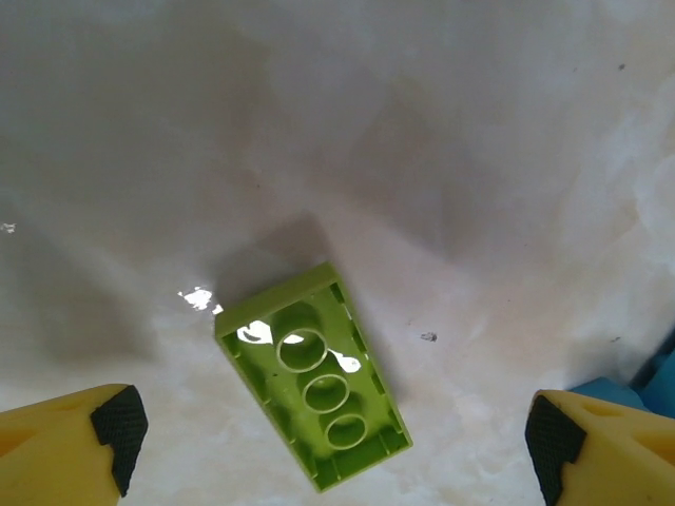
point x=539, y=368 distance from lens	15cm
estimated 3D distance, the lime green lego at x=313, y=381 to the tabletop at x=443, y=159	7cm
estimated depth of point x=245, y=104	9cm
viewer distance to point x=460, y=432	15cm
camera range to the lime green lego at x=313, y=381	11cm
